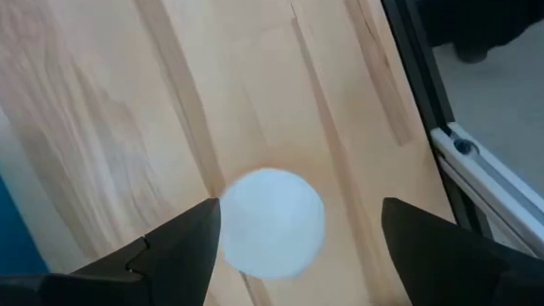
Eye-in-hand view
How distant is the spot at (205, 16) from the spot at (461, 272)? Report lengths in centimetres. Round it. Say it as you would aloud.
Nineteen centimetres
Between the spot at (311, 263) and the spot at (285, 1), what's the distance? Report lengths in centimetres. Round it. Say it as you would aloud.
Seventeen centimetres
From the camera, how far is the spot at (34, 204)? Report lengths in centimetres. Round it. Say it as you would aloud.
Eighteen centimetres
Range to the spot at (311, 263)? Report lengths in centimetres. Round it. Say it as you would aloud.
Twenty centimetres
